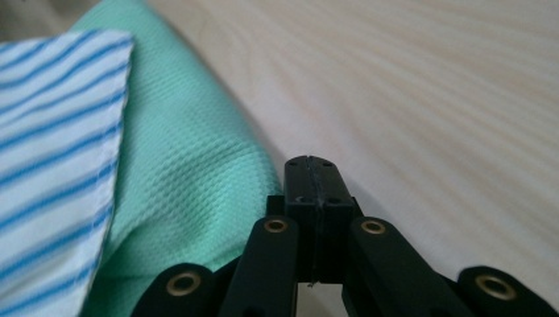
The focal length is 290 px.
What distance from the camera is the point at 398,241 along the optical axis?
6.2 centimetres

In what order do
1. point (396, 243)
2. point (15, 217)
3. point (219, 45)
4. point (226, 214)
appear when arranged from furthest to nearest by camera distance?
point (219, 45), point (15, 217), point (226, 214), point (396, 243)

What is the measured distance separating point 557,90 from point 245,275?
16.5 cm

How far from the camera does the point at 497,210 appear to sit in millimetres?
112

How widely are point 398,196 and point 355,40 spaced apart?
0.089 metres

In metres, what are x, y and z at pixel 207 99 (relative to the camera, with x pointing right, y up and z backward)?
(-0.029, 0.023, -0.115)

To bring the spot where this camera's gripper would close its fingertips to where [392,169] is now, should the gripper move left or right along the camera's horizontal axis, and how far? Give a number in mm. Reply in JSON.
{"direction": "right", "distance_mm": 40}

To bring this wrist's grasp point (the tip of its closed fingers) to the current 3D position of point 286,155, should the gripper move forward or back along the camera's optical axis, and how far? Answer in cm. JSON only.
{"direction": "forward", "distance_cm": 1.8}

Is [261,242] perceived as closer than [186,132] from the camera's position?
Yes

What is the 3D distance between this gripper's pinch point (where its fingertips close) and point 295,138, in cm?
2.7

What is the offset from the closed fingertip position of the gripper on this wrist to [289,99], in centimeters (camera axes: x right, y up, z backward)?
(-0.4, 3.6, -3.1)

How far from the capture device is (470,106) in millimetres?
133

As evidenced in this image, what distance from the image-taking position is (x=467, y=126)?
12.9 centimetres

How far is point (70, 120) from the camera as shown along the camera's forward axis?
123mm

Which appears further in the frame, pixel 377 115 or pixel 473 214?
pixel 377 115

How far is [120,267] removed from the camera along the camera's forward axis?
3.65 inches

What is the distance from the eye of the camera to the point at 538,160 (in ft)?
0.391

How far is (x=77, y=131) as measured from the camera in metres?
0.118

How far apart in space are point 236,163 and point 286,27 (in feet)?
0.340

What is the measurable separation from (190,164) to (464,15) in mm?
166

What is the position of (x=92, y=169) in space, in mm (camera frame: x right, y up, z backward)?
(-69, -4, -106)

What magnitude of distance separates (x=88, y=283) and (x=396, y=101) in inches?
5.58

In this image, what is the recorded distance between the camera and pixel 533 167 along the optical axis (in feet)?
0.389

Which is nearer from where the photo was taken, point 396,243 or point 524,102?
point 396,243

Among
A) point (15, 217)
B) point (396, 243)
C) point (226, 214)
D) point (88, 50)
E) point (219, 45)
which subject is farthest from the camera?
point (219, 45)

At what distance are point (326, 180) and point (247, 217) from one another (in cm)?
2.9

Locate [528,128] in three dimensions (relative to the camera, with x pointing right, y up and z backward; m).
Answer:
(0.110, 0.013, -0.126)
